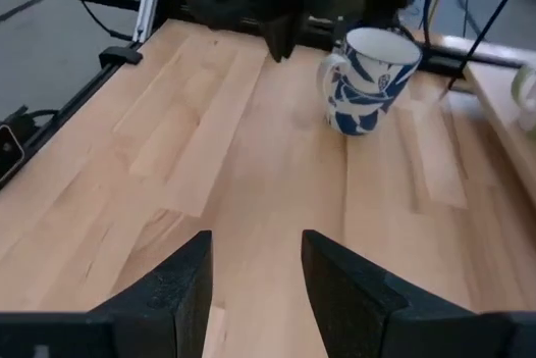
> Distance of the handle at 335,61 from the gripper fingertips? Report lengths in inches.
~13.0 in
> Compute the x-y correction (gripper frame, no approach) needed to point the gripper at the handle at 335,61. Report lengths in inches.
right 4.3 in and up 2.2 in
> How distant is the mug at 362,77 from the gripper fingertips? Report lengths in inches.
~12.5 in
